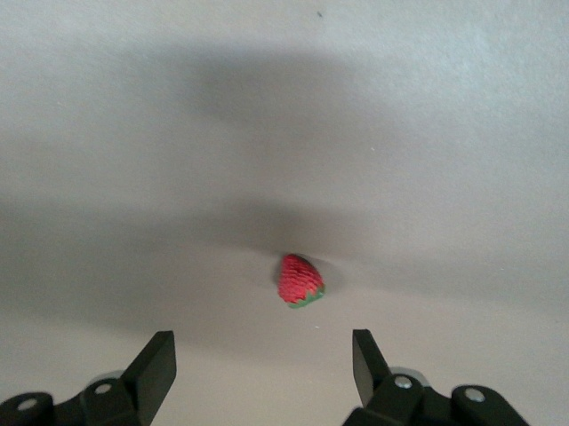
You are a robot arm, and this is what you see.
nearer to lens (point (x=8, y=232) / point (x=377, y=20)): Point (x=377, y=20)
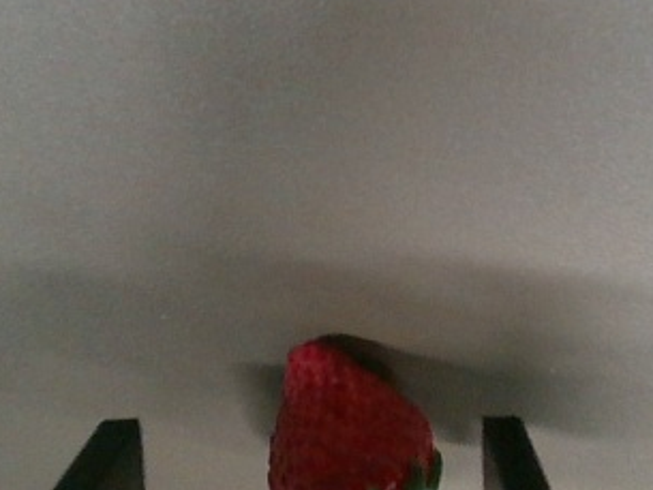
nearer to lens (point (x=542, y=56) / point (x=420, y=390)): Point (x=542, y=56)
